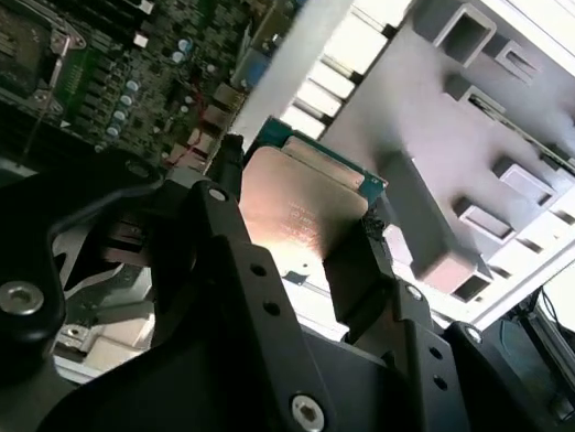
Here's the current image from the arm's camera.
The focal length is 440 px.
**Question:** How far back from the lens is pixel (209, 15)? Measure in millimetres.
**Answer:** roughly 298mm

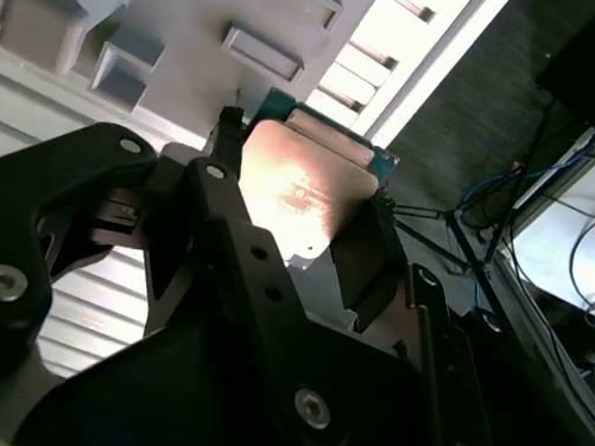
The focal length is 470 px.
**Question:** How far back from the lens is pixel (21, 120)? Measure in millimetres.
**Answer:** roughly 356mm

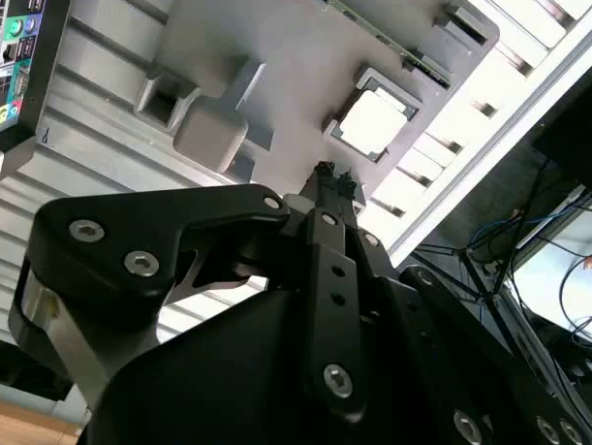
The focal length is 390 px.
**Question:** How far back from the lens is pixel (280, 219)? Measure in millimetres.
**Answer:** roughly 111mm

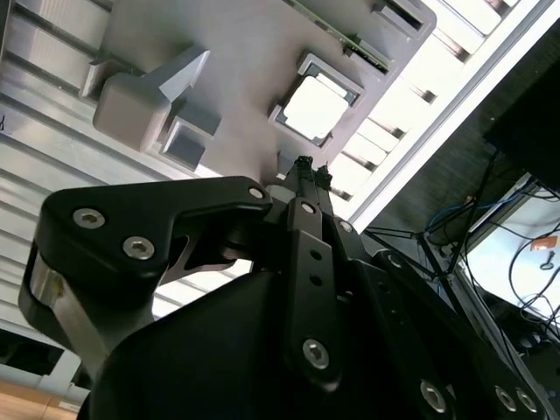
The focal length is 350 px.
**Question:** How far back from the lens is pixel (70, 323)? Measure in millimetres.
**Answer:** roughly 72mm

